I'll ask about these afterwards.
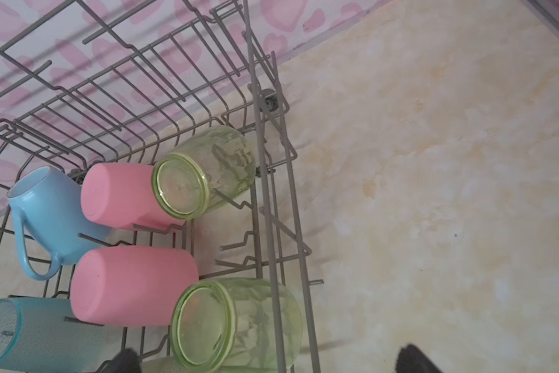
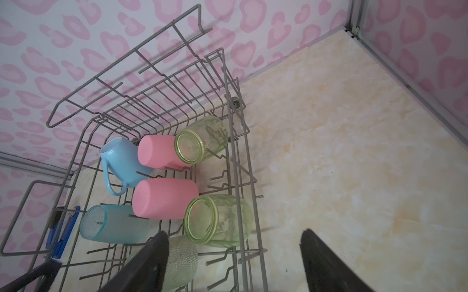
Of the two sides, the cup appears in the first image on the left.
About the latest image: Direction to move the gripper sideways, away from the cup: right.
